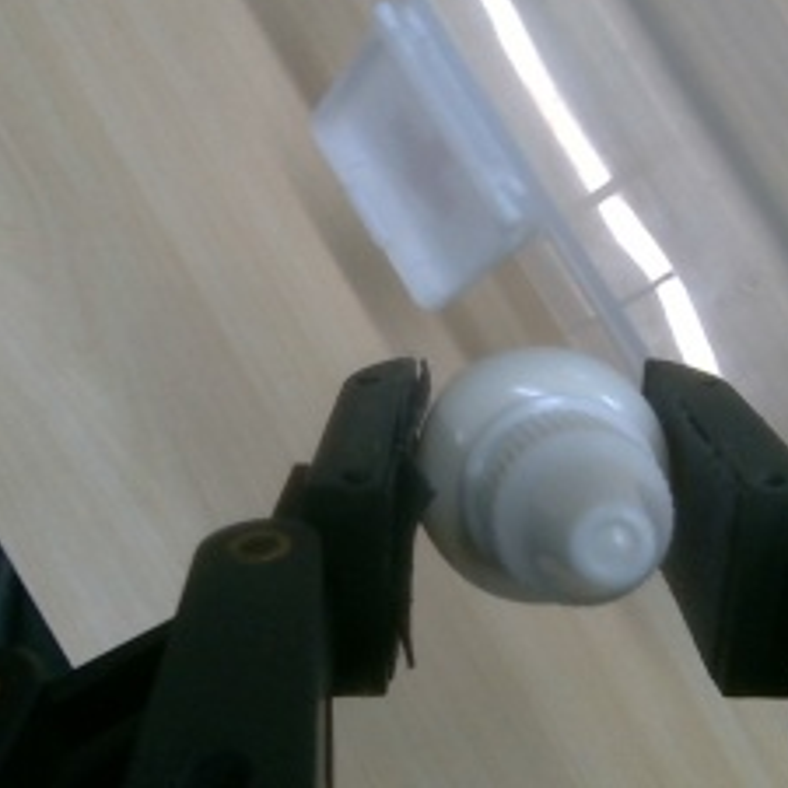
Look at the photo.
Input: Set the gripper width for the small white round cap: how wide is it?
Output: Roughly 2.8 centimetres.
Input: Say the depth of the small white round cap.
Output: Roughly 7.7 centimetres.
